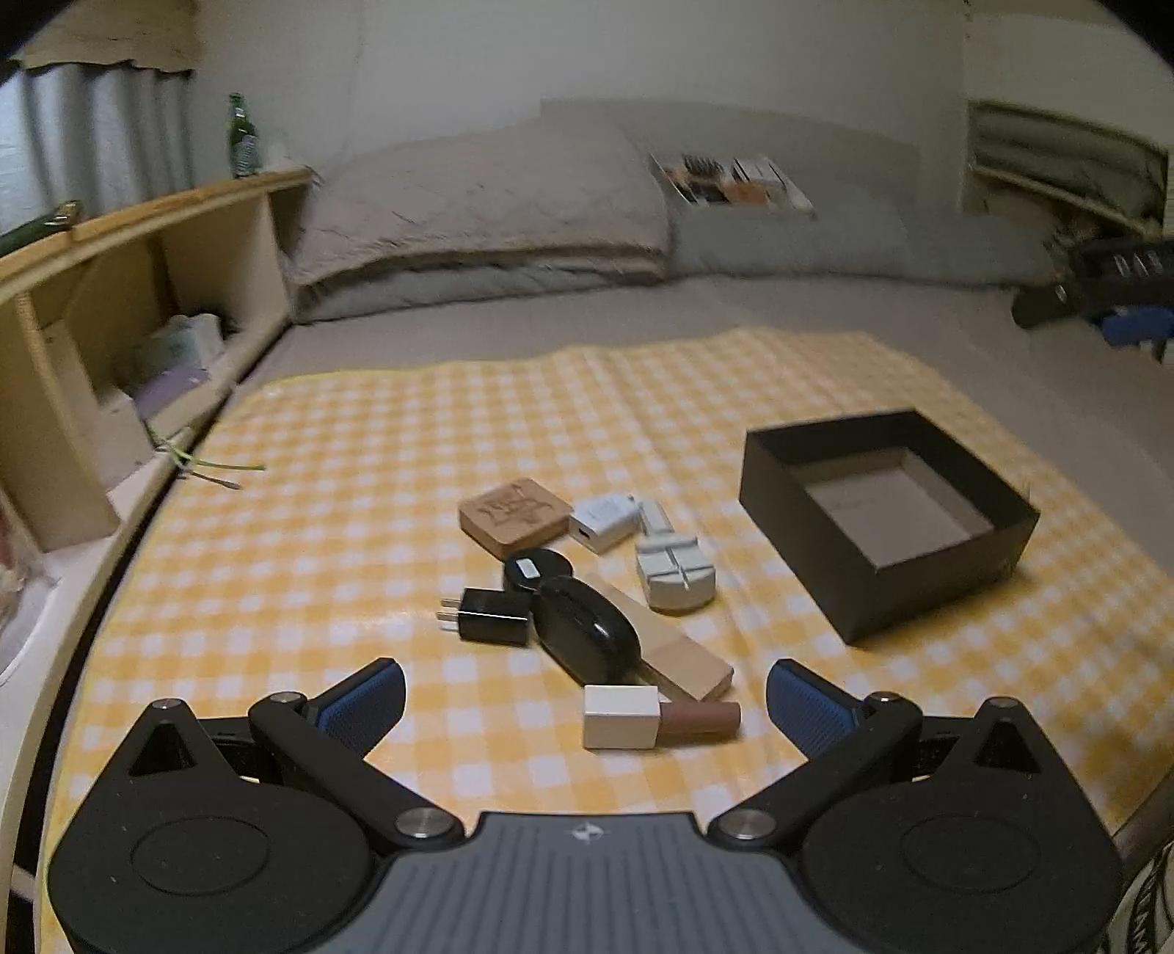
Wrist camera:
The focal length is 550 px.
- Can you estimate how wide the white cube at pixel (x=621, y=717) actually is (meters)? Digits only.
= 0.038
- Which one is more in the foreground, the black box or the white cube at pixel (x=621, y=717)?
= white cube
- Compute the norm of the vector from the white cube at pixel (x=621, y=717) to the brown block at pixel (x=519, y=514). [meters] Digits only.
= 0.205
